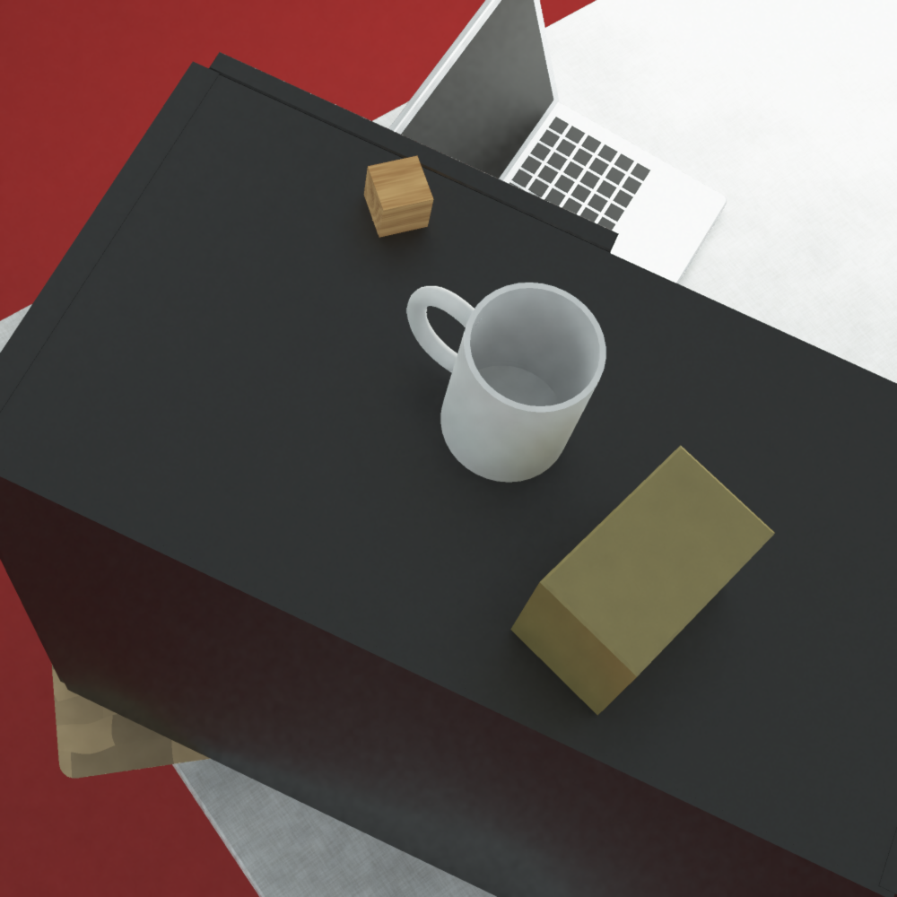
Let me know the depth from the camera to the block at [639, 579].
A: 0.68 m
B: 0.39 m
A
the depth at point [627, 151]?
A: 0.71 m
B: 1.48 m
B
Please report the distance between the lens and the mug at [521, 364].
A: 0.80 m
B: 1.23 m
A
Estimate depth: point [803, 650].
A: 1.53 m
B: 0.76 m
B
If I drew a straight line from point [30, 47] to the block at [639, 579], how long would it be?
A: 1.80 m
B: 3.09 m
A
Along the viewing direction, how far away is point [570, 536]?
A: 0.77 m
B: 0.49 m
A
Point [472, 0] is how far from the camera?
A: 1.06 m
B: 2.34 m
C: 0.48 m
B
